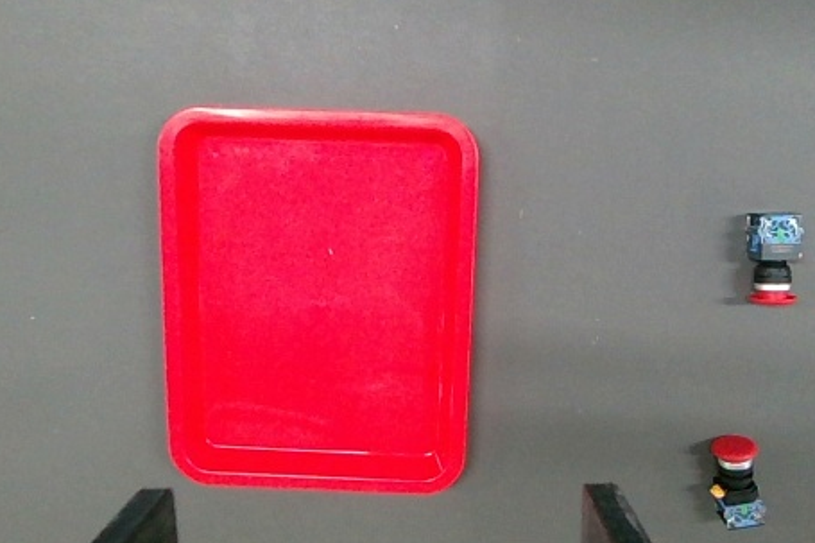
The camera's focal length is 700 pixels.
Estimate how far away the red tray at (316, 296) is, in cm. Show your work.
Physical size ≈ 33.6 cm
Edge pixels: (310, 488), (320, 112)
Size in pixels = √((320 - 310)² + (488 - 112)²) = 376 px
Distance = focal length × physical size / size in pixels = 700 × 33.6 / 376 = 62.6 cm
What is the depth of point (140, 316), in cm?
62.8
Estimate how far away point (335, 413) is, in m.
0.640
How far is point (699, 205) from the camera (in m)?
0.600
